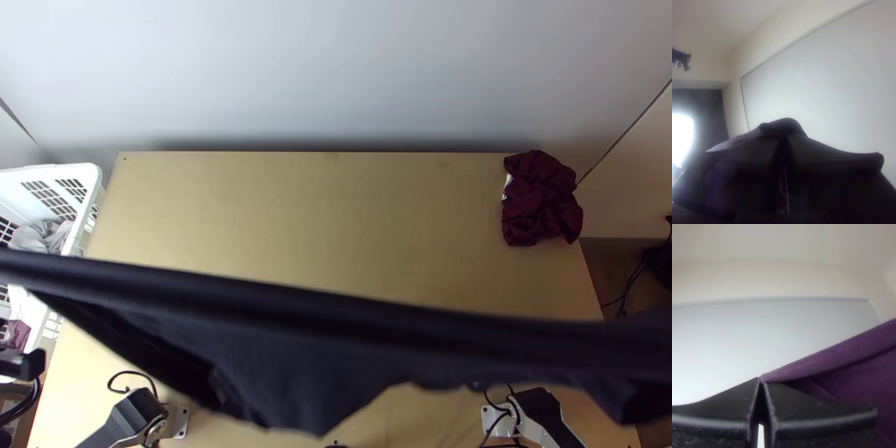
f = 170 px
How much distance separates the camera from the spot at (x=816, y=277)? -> 125.4 cm
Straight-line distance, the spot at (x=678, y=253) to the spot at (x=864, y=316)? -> 146.2 cm
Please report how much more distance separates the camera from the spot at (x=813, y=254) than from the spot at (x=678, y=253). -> 26.3 cm
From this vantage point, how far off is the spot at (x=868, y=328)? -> 114.9 cm
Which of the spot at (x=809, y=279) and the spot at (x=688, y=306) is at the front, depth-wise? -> The spot at (x=688, y=306)
